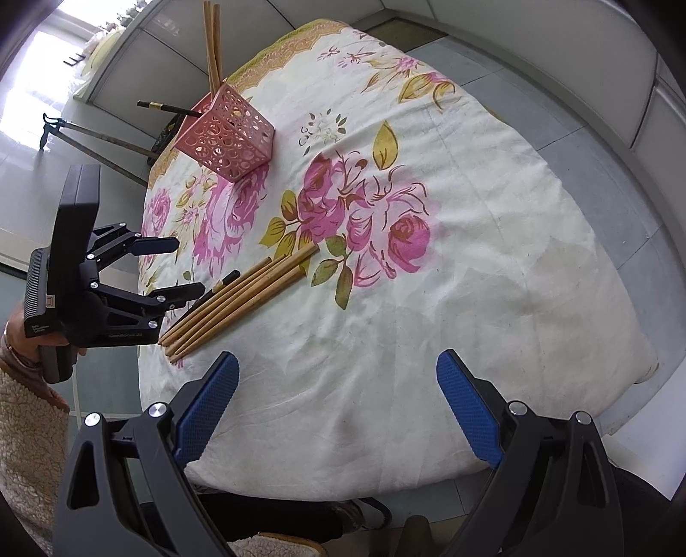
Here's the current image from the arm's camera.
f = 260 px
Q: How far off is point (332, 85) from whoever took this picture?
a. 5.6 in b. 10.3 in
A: b.
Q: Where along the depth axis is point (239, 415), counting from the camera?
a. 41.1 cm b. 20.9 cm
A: b.
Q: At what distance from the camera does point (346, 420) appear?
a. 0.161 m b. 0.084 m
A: a.
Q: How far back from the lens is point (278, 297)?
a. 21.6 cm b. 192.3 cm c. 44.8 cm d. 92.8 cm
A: a.
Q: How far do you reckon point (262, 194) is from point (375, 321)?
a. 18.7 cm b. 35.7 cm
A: a.
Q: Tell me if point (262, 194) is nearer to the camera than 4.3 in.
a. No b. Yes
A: a.
